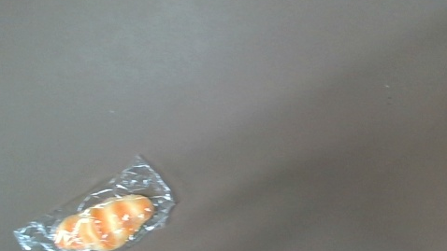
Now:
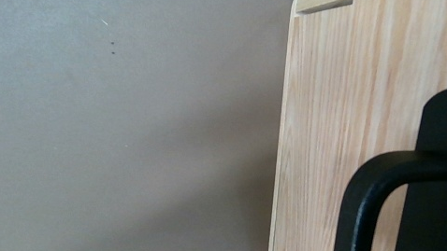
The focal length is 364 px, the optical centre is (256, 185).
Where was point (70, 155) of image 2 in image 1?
[355, 169]
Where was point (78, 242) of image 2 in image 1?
[350, 228]
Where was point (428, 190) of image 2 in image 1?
out of view
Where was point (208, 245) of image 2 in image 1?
[431, 230]
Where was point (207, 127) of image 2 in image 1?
[439, 146]
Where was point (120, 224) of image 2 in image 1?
[377, 215]
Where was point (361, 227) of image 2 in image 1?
moved
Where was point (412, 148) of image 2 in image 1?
out of view
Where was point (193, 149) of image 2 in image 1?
[429, 162]
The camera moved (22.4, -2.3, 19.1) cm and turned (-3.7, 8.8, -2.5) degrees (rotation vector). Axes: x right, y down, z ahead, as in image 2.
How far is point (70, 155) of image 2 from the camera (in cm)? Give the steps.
Same point in image 1: (355, 169)
Lens distortion: small
Corrected for the turn = (355, 169) rotated by (3.7, -8.8, 2.5) degrees = (298, 149)
Shift in x = 298 - 70 = 228 px
Pixels from centre = 298 - 256 = 42 px
Depth = (focal length * move right - pixels from centre * move ahead) / shift = (364 * 22.4 - 42 * 19.1) / 228 = (8153.6 - 802.2) / 228 = 7351.4 / 228 = 32.2 cm
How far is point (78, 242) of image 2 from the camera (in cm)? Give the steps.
Same point in image 1: (350, 228)
Lens distortion: small
Corrected for the turn = (350, 228) rotated by (3.7, -8.8, 2.5) degrees = (290, 206)
Shift in x = 290 - 78 = 212 px
Pixels from centre = 290 - 256 = 34 px
Depth = (focal length * move right - pixels from centre * move ahead) / shift = (364 * 22.4 - 34 * 19.1) / 212 = (8153.6 - 649.4) / 212 = 7504.2 / 212 = 35.4 cm
